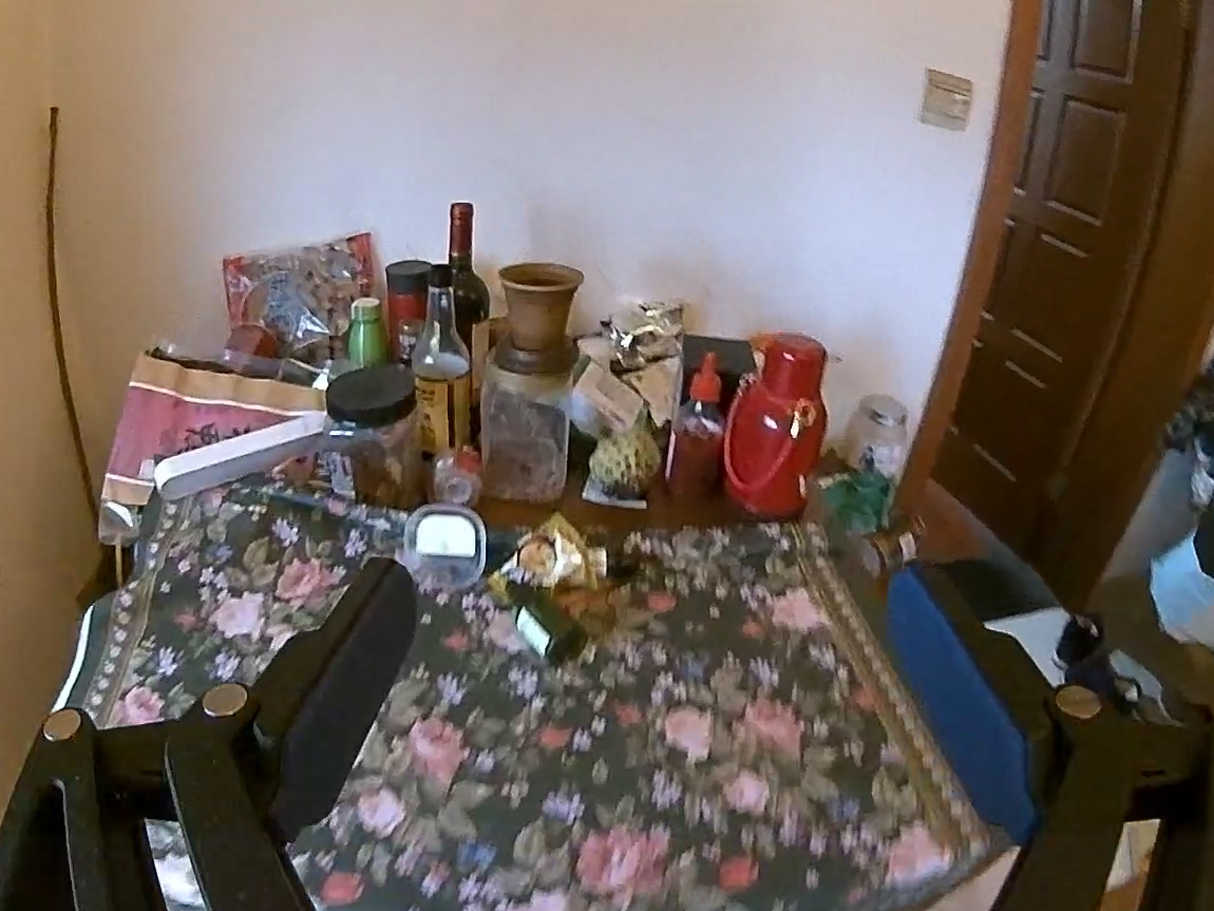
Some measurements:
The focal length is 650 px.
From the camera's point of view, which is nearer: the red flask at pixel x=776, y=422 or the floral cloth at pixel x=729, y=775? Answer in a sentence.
The floral cloth is in front.
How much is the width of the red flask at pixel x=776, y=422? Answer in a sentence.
I'd put it at 10.0 cm.
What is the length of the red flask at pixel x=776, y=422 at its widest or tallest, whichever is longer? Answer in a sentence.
I'd say 19.3 cm.
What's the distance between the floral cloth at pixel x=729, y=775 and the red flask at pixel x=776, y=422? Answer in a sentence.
I'd say 34.7 cm.
